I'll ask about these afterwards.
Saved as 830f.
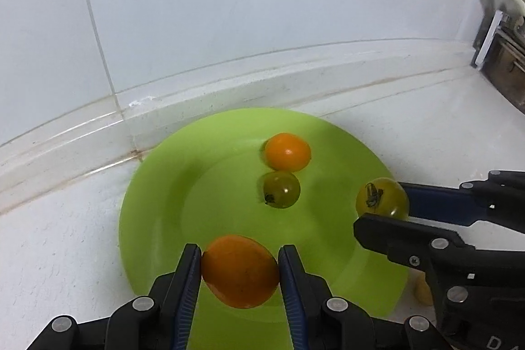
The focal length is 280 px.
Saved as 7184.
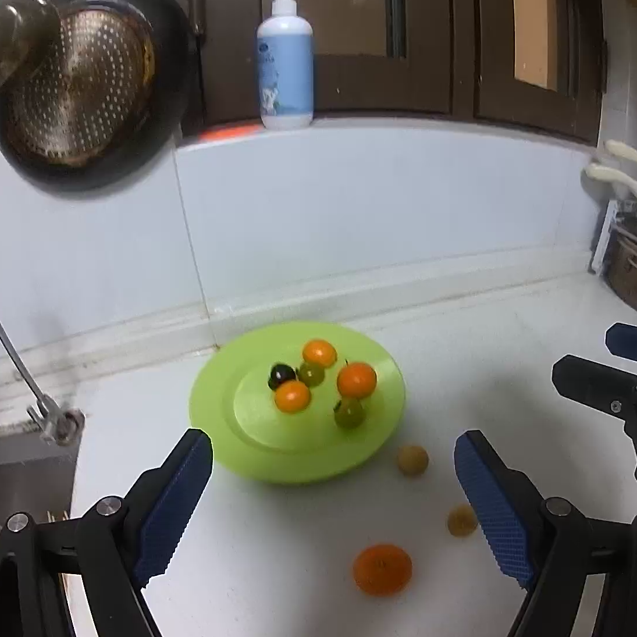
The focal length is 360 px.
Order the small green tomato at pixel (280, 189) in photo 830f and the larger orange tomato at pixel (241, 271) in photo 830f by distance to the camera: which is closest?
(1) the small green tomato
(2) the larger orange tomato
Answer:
2
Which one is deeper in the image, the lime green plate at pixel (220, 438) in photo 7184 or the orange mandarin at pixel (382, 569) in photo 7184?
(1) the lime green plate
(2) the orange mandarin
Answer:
1
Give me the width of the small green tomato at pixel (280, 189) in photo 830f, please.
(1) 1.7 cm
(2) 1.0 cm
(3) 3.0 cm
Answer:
3
